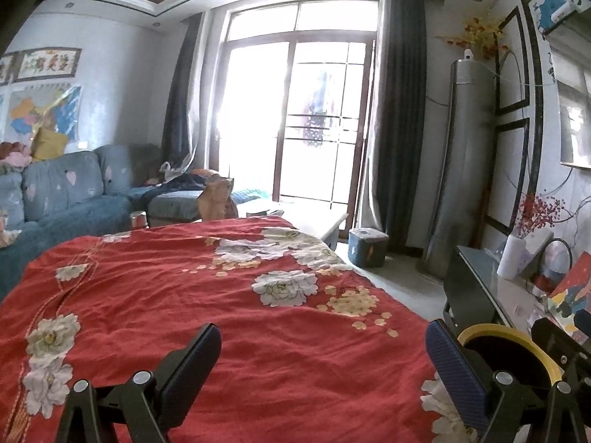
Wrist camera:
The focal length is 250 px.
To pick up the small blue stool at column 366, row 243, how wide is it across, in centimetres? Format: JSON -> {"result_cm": 30.9}
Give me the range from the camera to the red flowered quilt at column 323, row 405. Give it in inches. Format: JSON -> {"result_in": 8.8}
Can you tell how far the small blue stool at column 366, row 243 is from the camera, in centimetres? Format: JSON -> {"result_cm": 189.1}
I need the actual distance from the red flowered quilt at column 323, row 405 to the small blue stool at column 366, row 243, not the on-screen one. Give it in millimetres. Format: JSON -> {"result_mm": 1724}
